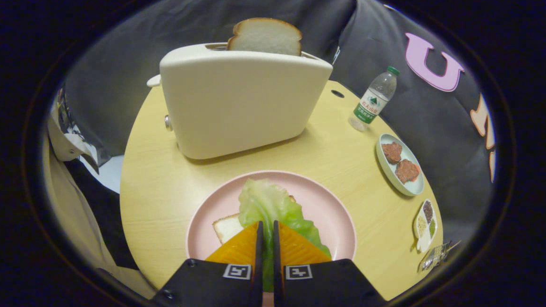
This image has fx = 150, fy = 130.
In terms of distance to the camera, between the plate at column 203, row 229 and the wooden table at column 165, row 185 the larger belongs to the wooden table.
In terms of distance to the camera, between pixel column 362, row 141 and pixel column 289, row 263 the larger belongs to pixel column 362, row 141.
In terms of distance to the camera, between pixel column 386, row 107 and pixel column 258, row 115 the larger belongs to pixel column 386, row 107.
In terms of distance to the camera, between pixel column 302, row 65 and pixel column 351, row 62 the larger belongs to pixel column 351, row 62.
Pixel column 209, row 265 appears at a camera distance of 5.7cm.
